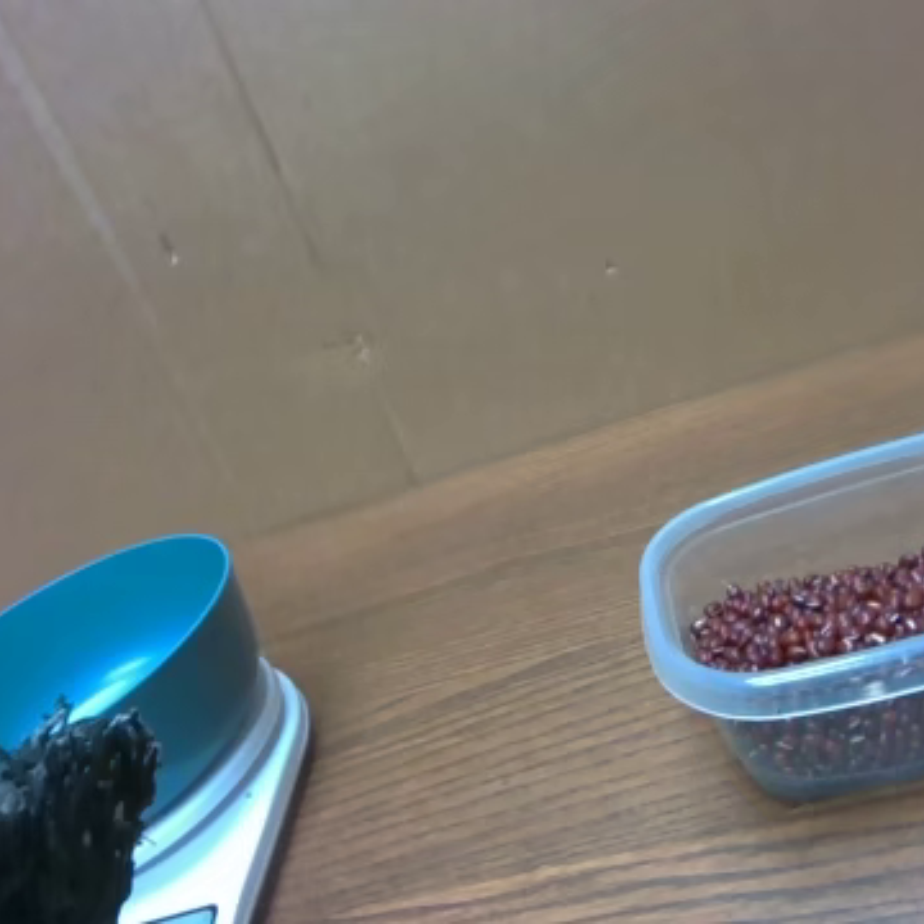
how far forward must the claw go to be level with the scale at 204,855
Tell me briefly.
The scale at 204,855: 0.167 meters.

how far forward must the claw go to be level with the bowl at 861,719
Tell me briefly.
The bowl at 861,719: 0.131 meters.

In the gripper's camera frame: up or down to point at the scale at 204,855? Tell me briefly.
Down from the camera's view.

Sideways adjustment for the scale at 204,855? Tell me briefly.
Just about 0.147 meters left.

Does the bowl at 861,719 appear on the left or right relative to the tool tip? Tell me briefly.
Right, that's it.

